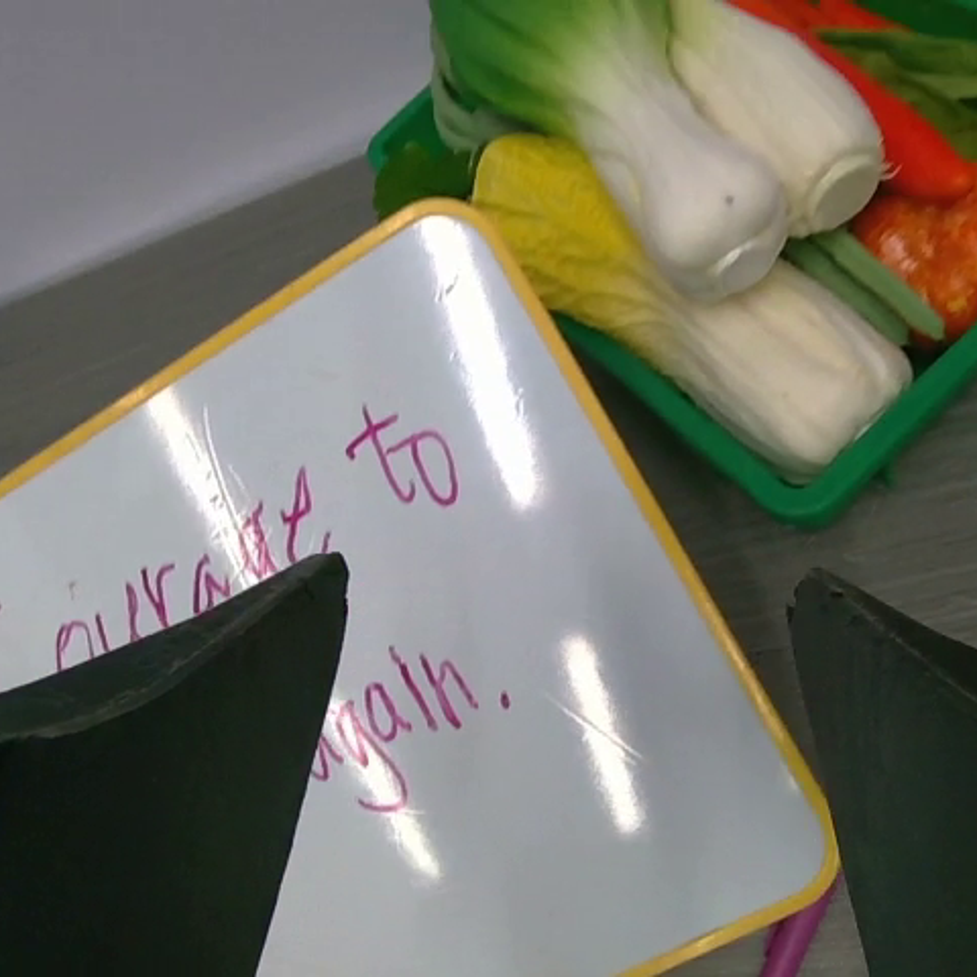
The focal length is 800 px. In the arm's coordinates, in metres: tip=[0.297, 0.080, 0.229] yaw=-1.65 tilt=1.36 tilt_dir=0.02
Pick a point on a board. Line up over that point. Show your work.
Board: at (560, 788)
Spot straight below the gripper: (743, 721)
Gap right in the picture ≈ -0.067 m
Gap up in the picture ≈ -0.020 m
Picture right, in the arm's axes = (cos(yaw), sin(yaw)) = (cos(-1.65), sin(-1.65)) = (-0.079, -0.997)
Picture up, in the arm's axes = (-sin(yaw), cos(yaw)) = (0.997, -0.079)
Move = gap right * picture right + gap up * picture up = -0.067 * (-0.079, -0.997) + (-0.020) * (0.997, -0.079) = (-0.015, 0.068) m
Goal = tip + move = (0.297, 0.080) + (-0.015, 0.068) = (0.282, 0.148) m
Distance to move = sqrt((-0.015)^2 + 0.068^2) = 0.070 m
Lined up before the move (within 0.02 m)? 0.070 >= 0.02, so no
